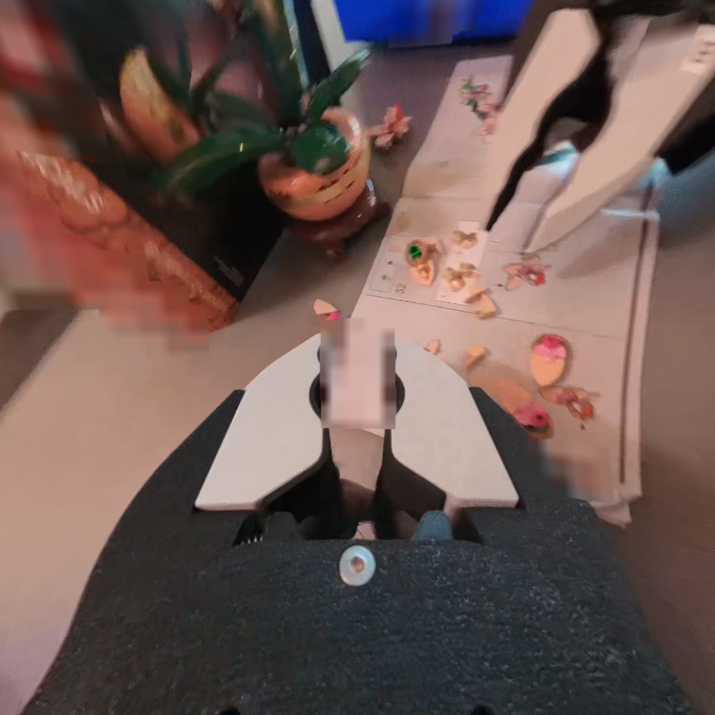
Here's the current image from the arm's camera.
Input: Pixel column 559, row 167 — depth? Answer in centimetres.
Output: 23.1 centimetres
Input: Now find how far pixel column 594, row 296 is from pixel column 552, row 316. Answer in centimetres.
Output: 2.8 centimetres
Input: How far is pixel column 704, row 298 from pixel column 559, row 167? Answer in centimetres.
Output: 13.4 centimetres
